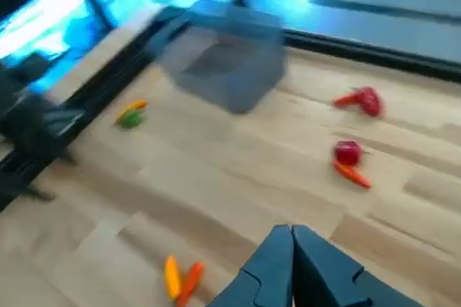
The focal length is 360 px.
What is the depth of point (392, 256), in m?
0.371
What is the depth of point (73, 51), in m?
2.493
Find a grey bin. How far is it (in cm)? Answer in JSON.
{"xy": [222, 57], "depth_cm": 63.1}
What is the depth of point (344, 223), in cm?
40.4
